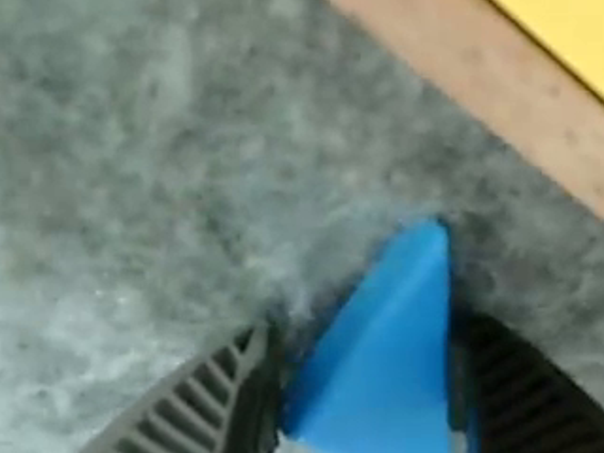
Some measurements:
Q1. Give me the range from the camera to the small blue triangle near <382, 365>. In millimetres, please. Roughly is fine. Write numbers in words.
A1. One hundred thirteen millimetres

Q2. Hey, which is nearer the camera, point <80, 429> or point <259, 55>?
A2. Point <259, 55>

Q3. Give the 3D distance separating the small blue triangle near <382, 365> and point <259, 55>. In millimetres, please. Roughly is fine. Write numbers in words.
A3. Forty-three millimetres

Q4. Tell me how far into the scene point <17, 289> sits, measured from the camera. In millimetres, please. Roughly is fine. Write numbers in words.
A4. One hundred sixteen millimetres

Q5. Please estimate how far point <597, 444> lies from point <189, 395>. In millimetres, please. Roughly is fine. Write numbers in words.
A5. Forty-nine millimetres

